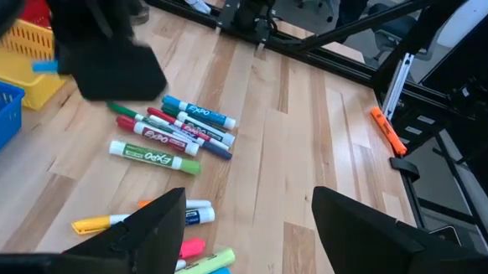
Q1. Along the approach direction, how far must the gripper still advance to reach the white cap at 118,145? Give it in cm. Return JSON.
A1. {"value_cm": 23.8}

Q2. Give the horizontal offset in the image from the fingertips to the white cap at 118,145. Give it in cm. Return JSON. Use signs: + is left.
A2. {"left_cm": 15.2}

